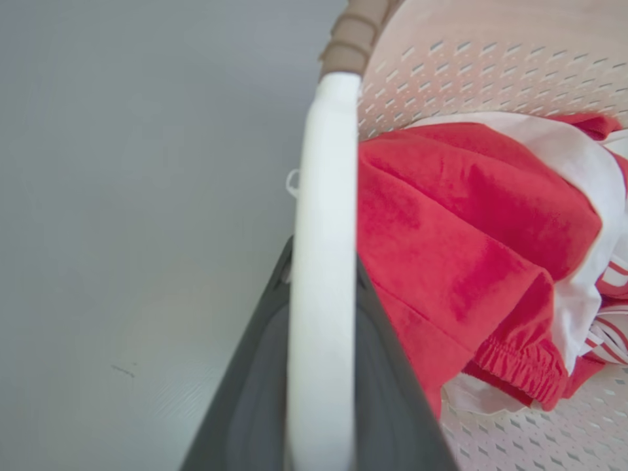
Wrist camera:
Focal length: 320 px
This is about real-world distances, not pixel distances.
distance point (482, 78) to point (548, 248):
9.4 centimetres
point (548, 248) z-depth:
15.7 centimetres
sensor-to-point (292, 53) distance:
25.9 centimetres
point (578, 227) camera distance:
15.0 centimetres
